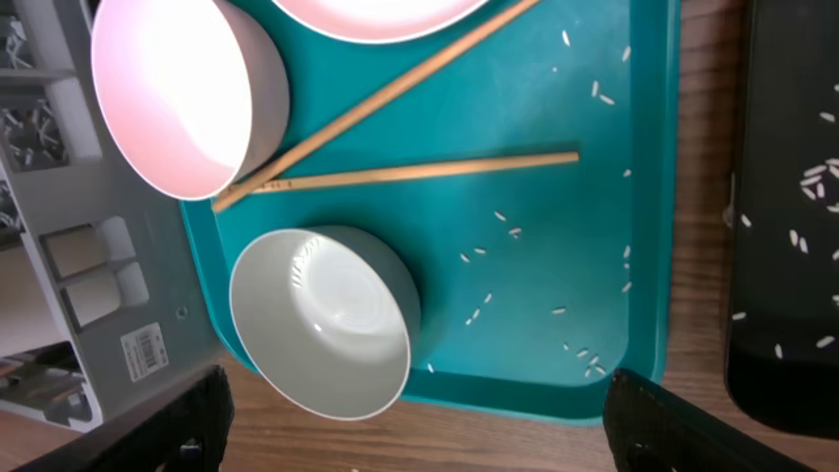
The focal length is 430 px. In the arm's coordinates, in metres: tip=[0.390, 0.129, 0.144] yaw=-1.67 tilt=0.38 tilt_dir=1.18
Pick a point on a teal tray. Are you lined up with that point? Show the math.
Teal tray: pixel (500, 105)
Where the gripper would land: (516, 219)
Offset right in the image ~ -0.012 m
Offset up in the image ~ 0.057 m
Image right, in the arm's axes = (cos(yaw), sin(yaw)) = (cos(-1.67), sin(-1.67)) = (-0.099, -0.995)
Image up, in the arm's axes = (-sin(yaw), cos(yaw)) = (0.995, -0.099)
Move = offset right * image right + offset up * image up = -0.012 * (-0.099, -0.995) + 0.057 * (0.995, -0.099) = (0.058, 0.006) m
Goal = tip + move = (0.390, 0.129) + (0.058, 0.006) = (0.448, 0.135) m
Length of the move = sqrt(0.058**2 + 0.006**2) = 0.058 m
Lined up (within 0.02 m)? 0.058 >= 0.02, so no
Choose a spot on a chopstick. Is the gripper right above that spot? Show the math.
Chopstick: pixel (424, 71)
Where the gripper would land: (516, 219)
Offset right in the image ~ -0.051 m
Offset up in the image ~ 0.073 m
Image right, in the arm's axes = (cos(yaw), sin(yaw)) = (cos(-1.67), sin(-1.67)) = (-0.099, -0.995)
Image up, in the arm's axes = (-sin(yaw), cos(yaw)) = (0.995, -0.099)
Move = offset right * image right + offset up * image up = -0.051 * (-0.099, -0.995) + 0.073 * (0.995, -0.099) = (0.078, 0.044) m
Goal = tip + move = (0.390, 0.129) + (0.078, 0.044) = (0.468, 0.173) m
Length of the move = sqrt(0.078**2 + 0.044**2) = 0.090 m
Lined up (within 0.02 m)? 0.090 >= 0.02, so no
